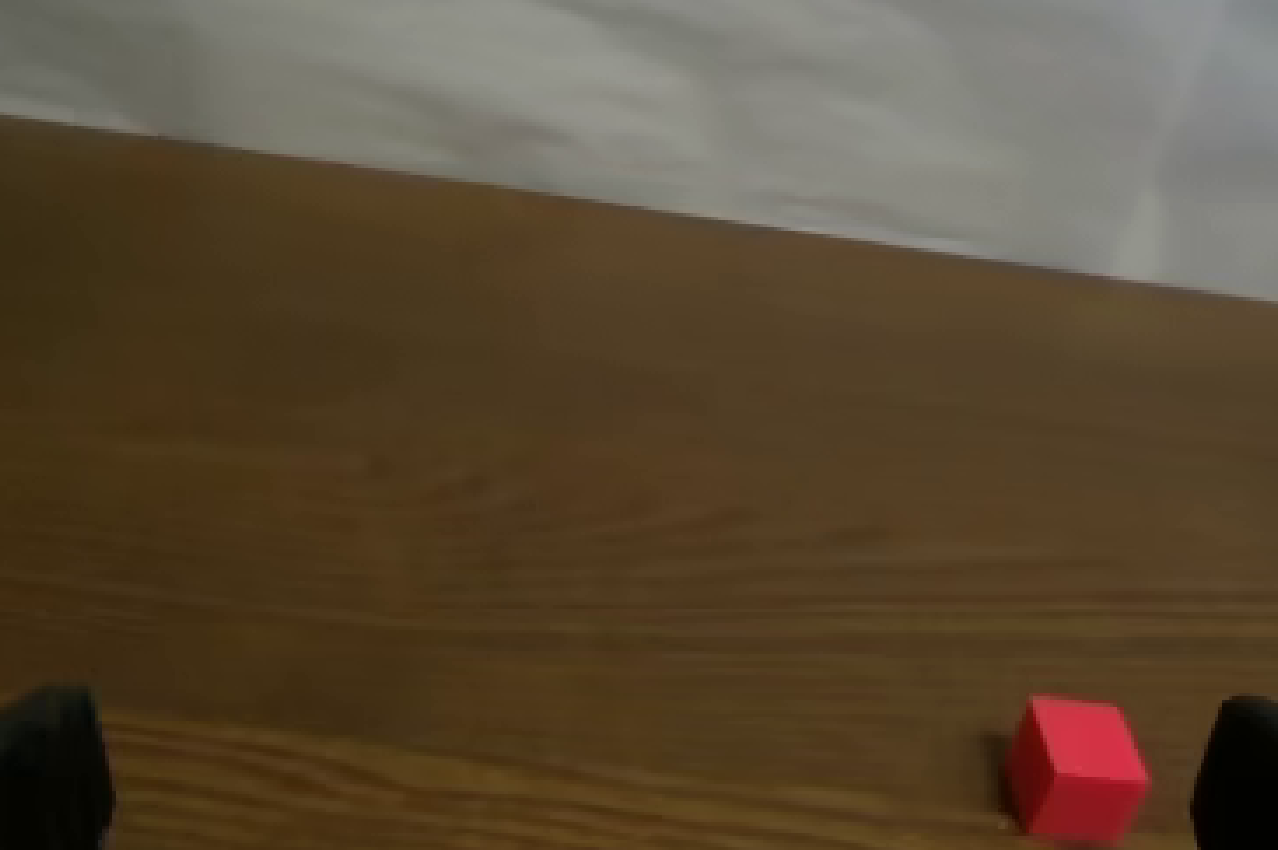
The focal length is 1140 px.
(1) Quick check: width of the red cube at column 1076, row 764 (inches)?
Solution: Something like 1.4 in.
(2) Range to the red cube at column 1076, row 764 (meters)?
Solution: 0.300 m.
